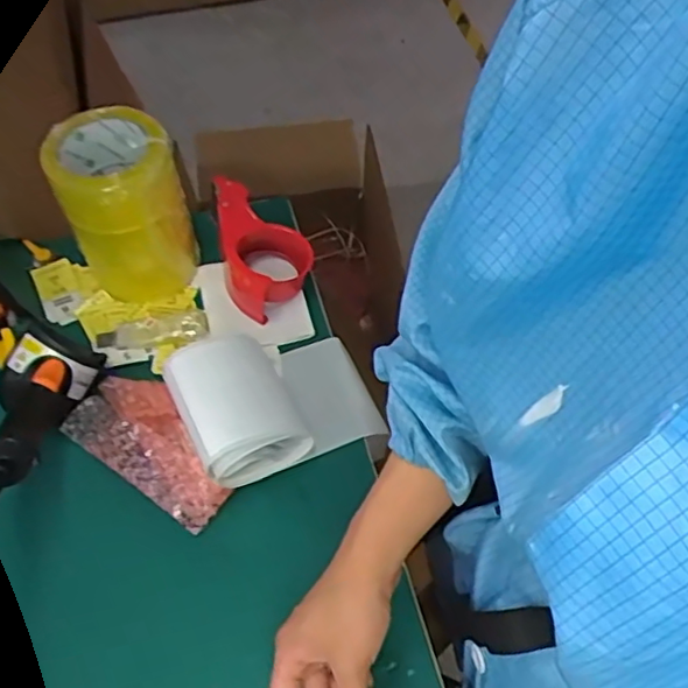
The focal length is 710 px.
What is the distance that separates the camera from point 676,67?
0.627 ft

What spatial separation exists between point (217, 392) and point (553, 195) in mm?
417

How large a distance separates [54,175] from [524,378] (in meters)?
0.484

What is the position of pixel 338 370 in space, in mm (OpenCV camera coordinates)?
(-5, 26, 714)

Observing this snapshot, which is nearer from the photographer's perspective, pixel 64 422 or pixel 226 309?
pixel 64 422

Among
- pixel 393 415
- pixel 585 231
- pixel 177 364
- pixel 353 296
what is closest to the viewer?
pixel 585 231

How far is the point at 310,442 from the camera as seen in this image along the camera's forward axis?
24.50 inches

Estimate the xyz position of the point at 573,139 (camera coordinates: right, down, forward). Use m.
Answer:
(0.077, -0.068, 0.238)

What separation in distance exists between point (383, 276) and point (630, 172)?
62.02 inches

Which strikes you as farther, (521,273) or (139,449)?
(139,449)

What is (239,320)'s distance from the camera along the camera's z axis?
2.361 feet

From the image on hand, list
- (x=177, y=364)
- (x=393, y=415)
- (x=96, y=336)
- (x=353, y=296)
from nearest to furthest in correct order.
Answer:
1. (x=393, y=415)
2. (x=177, y=364)
3. (x=96, y=336)
4. (x=353, y=296)

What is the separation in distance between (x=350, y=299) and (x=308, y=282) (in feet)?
3.247

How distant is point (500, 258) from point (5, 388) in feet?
1.679

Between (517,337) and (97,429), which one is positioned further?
(97,429)

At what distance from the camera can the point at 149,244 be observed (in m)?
0.715

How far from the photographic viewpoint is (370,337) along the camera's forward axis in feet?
5.626

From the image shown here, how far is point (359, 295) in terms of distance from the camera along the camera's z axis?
5.703ft

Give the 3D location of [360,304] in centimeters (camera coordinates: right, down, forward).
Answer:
(4.1, -9.5, 172.8)

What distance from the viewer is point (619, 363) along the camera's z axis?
280mm

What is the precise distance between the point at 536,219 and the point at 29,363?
517 mm

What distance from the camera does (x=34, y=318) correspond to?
0.734 meters

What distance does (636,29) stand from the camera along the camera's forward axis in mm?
212
